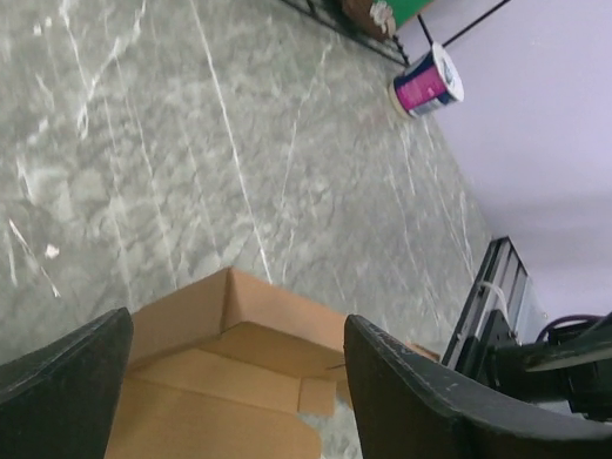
the sharp brown cardboard paper box at pixel 212,453 left-right relation to gripper = left
